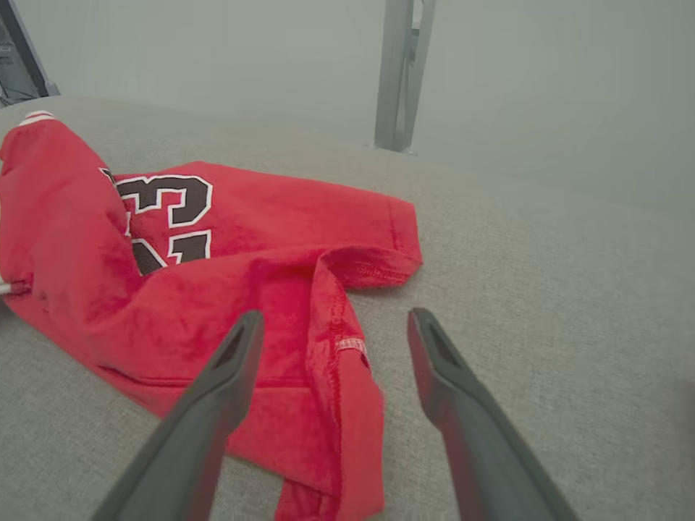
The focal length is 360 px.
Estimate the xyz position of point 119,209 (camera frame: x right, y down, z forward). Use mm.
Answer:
(-126, -28, 193)

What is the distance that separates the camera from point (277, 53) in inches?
26.56

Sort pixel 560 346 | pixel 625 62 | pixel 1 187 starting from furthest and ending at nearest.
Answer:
pixel 625 62 → pixel 1 187 → pixel 560 346

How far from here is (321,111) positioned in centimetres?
70.8

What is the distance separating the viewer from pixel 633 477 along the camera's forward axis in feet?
0.493

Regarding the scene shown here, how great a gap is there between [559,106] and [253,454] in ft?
2.052

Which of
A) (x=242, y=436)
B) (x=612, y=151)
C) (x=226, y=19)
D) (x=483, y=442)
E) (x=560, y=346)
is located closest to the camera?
(x=483, y=442)

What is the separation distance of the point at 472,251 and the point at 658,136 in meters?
0.469

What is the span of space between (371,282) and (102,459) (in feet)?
0.519

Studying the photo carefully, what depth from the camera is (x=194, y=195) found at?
0.233 meters

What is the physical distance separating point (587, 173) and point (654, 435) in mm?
533

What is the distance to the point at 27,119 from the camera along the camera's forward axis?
0.887 ft

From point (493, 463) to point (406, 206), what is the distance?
0.197 metres

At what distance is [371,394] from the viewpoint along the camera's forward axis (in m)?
0.138

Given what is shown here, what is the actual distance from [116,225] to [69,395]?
0.295 ft

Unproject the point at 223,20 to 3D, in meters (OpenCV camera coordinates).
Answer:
(-0.231, -0.443, 0.675)

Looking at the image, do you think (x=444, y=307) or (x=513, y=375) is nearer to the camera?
(x=513, y=375)

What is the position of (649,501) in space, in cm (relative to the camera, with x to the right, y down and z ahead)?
(12.9, 10.3, 14.3)

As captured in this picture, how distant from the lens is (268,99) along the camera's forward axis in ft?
2.425

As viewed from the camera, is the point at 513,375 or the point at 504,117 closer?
the point at 513,375

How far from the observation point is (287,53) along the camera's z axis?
0.665 metres

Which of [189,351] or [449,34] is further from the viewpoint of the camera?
[449,34]

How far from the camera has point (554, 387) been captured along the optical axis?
0.589ft
